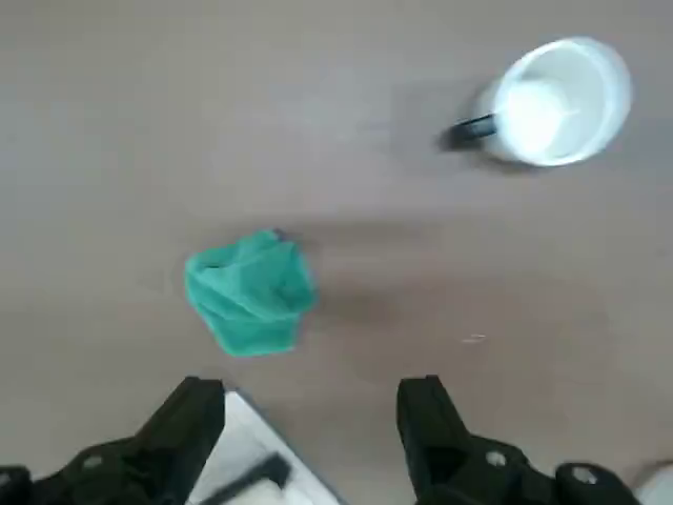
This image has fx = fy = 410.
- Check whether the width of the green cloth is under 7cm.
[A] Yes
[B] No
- [B] No
